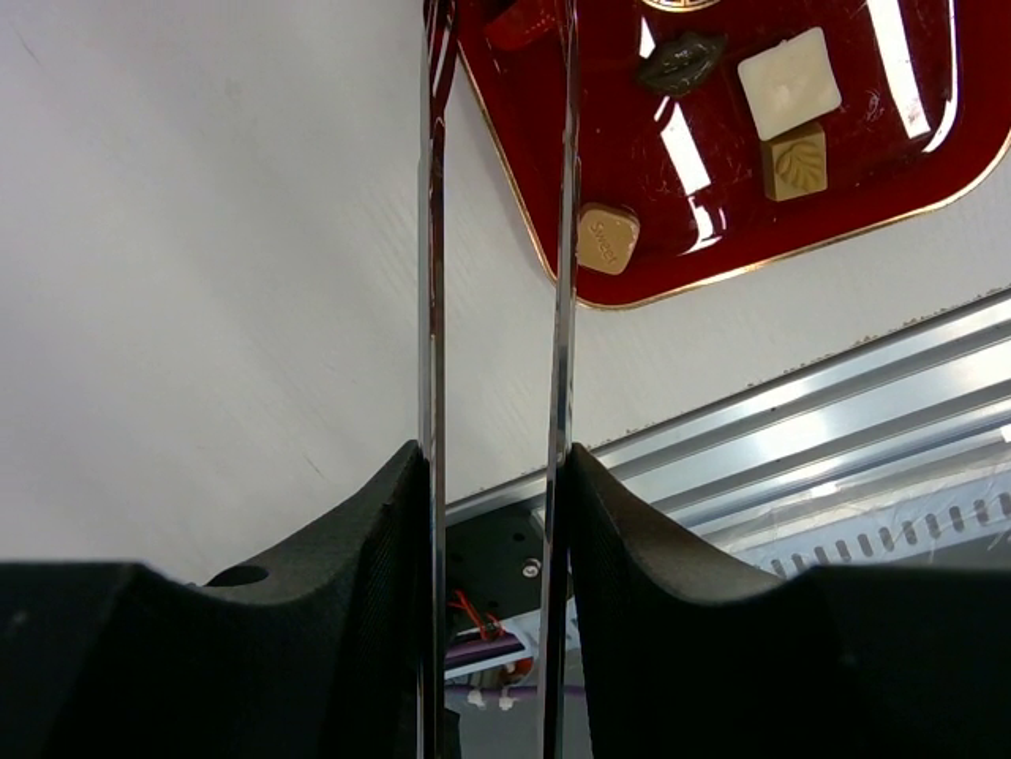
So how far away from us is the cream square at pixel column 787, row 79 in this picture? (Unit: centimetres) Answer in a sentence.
The camera sees the cream square at pixel column 787, row 79 at a depth of 20.4 centimetres.

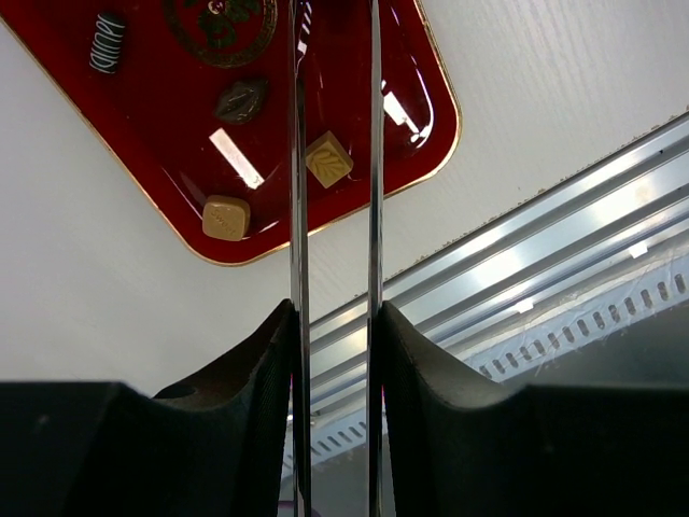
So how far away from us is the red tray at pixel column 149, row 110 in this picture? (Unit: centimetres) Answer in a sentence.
The camera sees the red tray at pixel column 149, row 110 at a depth of 22.2 centimetres.

